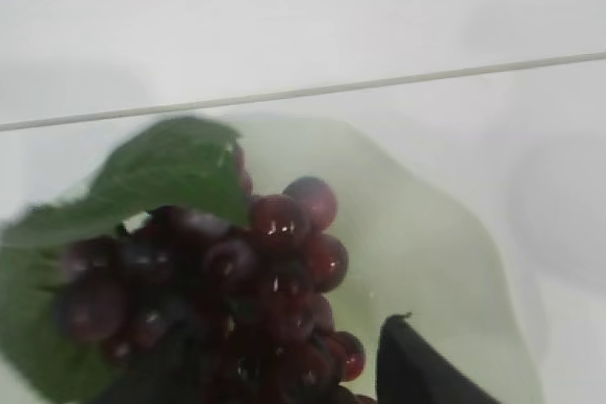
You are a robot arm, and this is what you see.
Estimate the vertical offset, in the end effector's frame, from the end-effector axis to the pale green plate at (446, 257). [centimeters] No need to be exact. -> In the gripper's frame, the vertical correction needed to align with the pale green plate at (446, 257) is 4 cm down.
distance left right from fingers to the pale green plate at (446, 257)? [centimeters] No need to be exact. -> 8 cm right to line up with the pale green plate at (446, 257).
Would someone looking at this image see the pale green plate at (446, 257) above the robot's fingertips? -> Yes.
